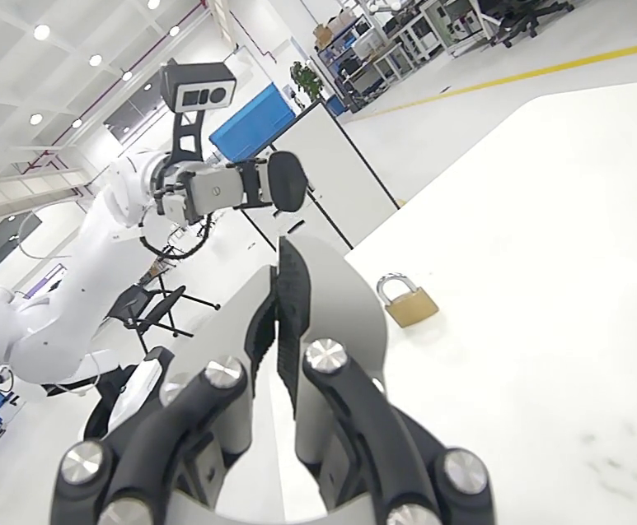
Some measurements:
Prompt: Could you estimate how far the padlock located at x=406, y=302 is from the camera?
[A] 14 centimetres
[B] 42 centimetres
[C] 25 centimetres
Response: [B]

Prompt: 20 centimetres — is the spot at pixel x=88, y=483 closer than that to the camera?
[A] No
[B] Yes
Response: [B]

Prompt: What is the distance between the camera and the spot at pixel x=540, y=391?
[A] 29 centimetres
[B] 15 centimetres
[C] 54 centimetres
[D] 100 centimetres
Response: [A]

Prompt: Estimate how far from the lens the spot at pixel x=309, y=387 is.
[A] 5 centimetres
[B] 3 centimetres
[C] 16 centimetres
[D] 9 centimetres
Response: [D]

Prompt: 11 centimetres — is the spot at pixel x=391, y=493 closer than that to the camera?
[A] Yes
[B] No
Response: [A]

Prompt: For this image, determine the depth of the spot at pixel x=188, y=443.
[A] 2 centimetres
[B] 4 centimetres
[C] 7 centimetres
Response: [C]

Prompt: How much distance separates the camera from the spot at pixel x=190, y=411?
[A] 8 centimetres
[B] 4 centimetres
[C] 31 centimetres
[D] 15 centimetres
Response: [A]

